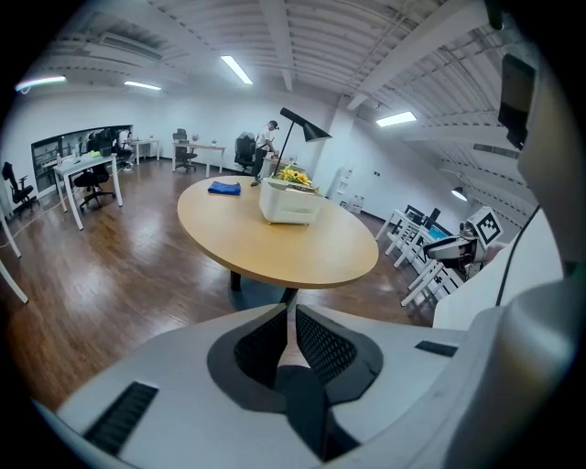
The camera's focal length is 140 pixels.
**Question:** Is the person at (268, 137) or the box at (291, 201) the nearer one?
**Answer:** the box

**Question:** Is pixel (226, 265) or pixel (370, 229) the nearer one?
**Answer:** pixel (226, 265)

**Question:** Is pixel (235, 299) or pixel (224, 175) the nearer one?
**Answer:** pixel (235, 299)

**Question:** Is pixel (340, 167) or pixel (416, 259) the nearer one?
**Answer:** pixel (416, 259)

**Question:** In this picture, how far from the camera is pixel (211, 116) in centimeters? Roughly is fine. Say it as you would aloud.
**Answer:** two hundred eighty-seven centimetres

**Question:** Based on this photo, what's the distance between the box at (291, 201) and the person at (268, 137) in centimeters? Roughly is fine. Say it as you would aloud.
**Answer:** three hundred fourteen centimetres

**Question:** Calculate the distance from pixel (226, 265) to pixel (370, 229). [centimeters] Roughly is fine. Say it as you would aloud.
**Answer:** three hundred sixty-three centimetres

